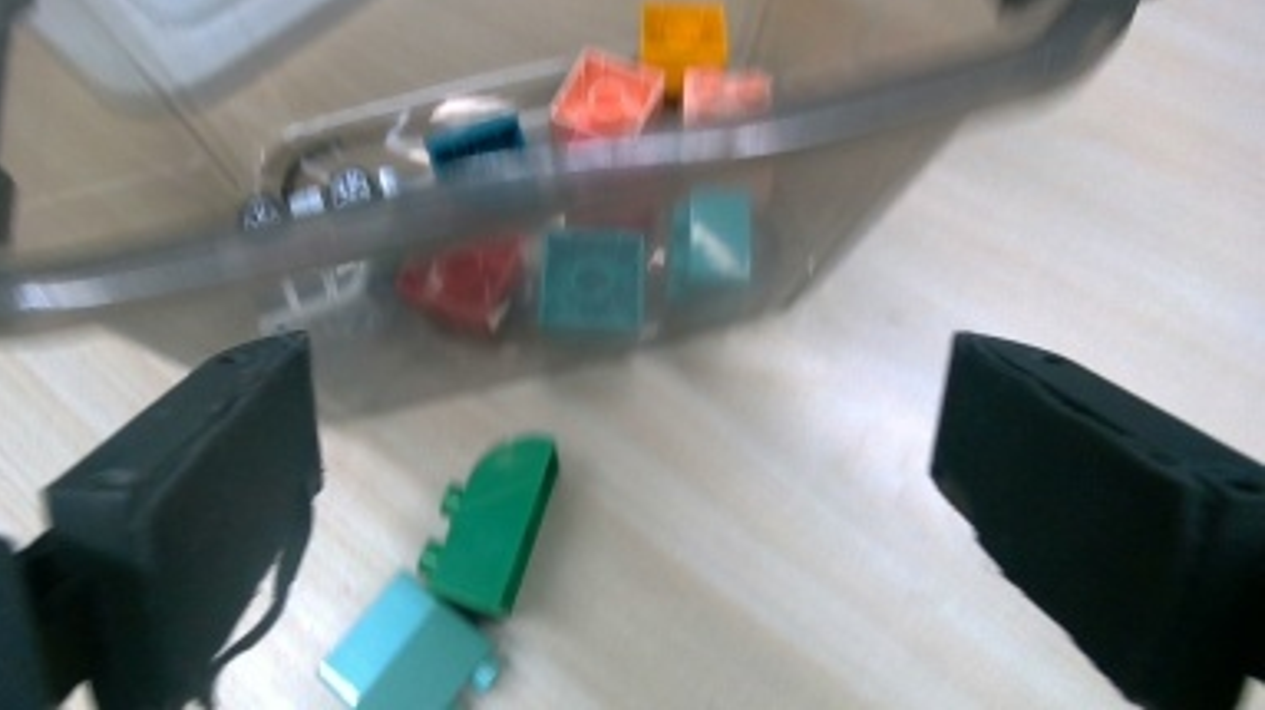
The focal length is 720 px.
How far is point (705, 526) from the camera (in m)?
0.216
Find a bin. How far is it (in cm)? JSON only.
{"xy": [127, 272], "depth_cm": 11.4}
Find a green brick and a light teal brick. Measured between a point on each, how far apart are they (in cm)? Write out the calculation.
Green brick: pixel (497, 523), depth ≈ 18.9 cm
Light teal brick: pixel (397, 665), depth ≈ 17.6 cm
Gap in the image plane ≈ 3.9 cm
Depth gap = 18.9 − 17.6 = 1.3 cm
Straight-line distance = √(gap in the image plane² + depth gap²) = √(3.9² + 1.3²) = 4.1 cm
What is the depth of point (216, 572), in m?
0.068
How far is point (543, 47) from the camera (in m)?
0.302
